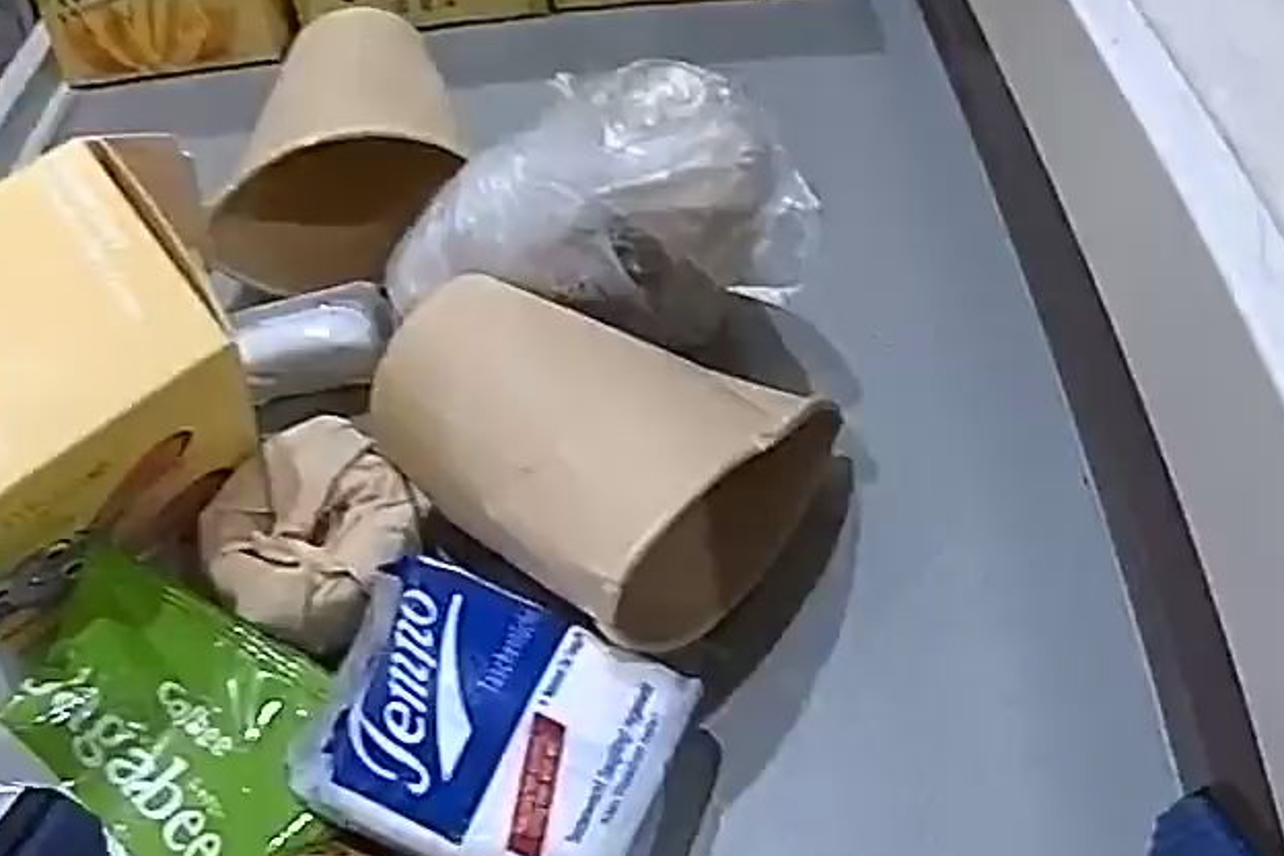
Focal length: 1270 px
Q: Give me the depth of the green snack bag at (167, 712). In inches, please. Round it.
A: ~11 in
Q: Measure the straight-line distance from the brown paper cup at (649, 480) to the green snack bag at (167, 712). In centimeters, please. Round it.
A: ~12 cm
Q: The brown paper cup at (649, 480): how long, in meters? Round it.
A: ~0.10 m
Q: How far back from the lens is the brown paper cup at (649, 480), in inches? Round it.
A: ~10 in
